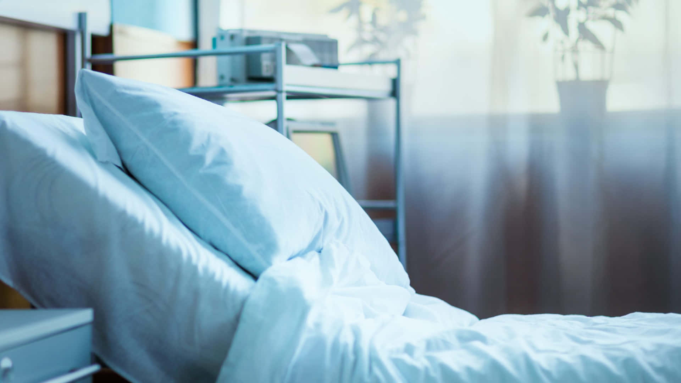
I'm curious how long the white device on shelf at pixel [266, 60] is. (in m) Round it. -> 0.3
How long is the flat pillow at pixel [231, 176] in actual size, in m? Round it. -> 0.7
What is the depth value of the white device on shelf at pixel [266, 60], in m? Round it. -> 2.6
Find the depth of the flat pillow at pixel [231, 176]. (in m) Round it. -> 1.8
